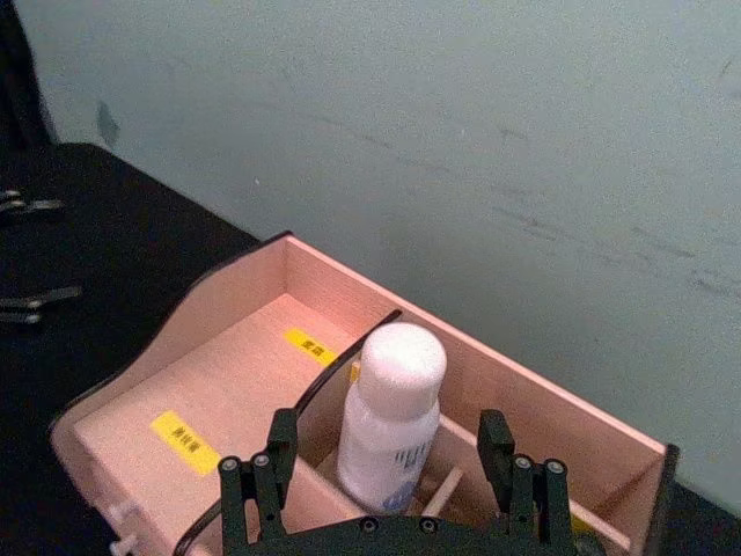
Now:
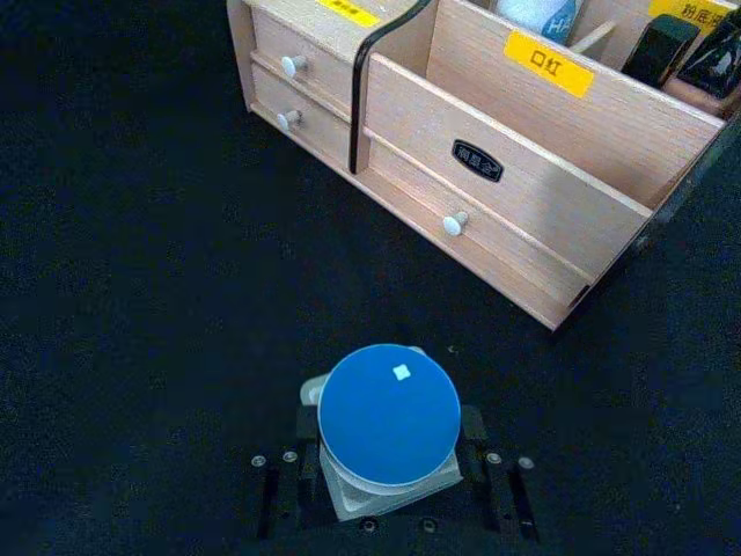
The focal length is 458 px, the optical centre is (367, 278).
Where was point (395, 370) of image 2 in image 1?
out of view
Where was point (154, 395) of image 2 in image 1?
out of view
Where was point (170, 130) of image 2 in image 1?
out of view
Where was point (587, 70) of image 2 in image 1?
out of view
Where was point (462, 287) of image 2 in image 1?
out of view
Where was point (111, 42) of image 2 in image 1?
out of view
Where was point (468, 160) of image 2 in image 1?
out of view
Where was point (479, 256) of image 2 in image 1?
out of view
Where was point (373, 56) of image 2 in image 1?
[192, 555]
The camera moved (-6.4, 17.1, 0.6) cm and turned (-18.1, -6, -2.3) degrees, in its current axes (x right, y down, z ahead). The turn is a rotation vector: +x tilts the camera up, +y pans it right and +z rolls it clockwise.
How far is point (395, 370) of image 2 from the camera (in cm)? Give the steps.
Match in image 1: out of view, so can't triangulate
Estimated depth ≈ 15.6 cm
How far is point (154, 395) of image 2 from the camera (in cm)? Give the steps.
Match in image 1: out of view, so can't triangulate
Estimated depth ≈ 22.7 cm
